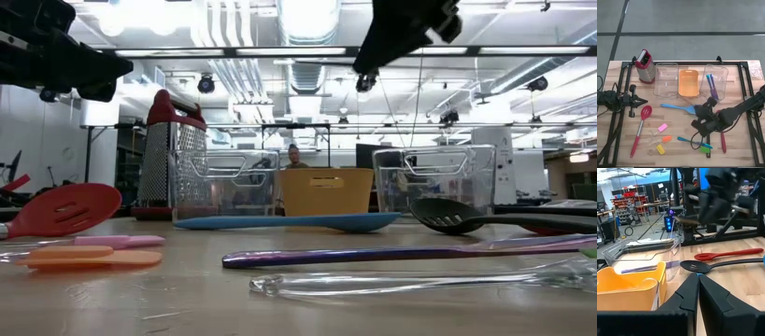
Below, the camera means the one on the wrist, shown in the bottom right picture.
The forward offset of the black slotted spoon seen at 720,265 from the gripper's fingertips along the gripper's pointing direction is 35.4 cm.
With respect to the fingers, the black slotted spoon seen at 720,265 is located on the right.
